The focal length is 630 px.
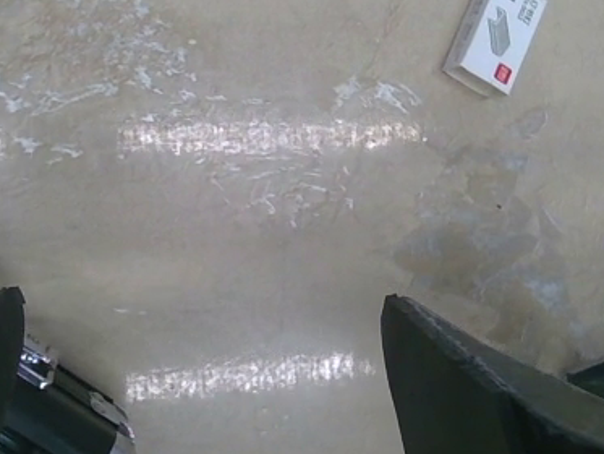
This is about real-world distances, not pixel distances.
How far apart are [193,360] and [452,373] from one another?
7.94 inches

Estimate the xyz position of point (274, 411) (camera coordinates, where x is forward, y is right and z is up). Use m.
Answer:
(0.303, -0.014, -0.087)

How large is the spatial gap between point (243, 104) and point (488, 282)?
15.6 cm

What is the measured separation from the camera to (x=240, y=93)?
0.957ft

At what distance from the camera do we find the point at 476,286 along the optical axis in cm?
33.5

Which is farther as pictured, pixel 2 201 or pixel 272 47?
pixel 272 47

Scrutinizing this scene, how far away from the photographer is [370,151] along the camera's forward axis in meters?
0.313

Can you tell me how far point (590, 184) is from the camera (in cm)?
35.4

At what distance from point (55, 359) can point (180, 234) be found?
0.081 m

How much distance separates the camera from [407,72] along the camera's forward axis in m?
0.318

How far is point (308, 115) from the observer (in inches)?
11.92

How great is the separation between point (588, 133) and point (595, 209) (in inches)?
1.62

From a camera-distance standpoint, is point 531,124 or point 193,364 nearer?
point 193,364

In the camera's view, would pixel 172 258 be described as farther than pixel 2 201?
Yes

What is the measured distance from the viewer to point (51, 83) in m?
0.265

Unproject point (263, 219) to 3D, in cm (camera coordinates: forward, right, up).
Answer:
(29.8, -1.9, 0.4)

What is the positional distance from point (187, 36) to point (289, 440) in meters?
0.196

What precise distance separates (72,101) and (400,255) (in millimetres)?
173

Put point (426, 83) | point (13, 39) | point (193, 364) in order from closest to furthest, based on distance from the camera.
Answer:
1. point (13, 39)
2. point (193, 364)
3. point (426, 83)

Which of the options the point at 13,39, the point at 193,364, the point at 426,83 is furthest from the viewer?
the point at 426,83

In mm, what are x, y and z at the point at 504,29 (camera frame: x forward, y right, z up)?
(316, 99, 97)

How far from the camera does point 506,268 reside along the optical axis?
34.0 centimetres

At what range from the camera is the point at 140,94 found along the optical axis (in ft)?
0.910
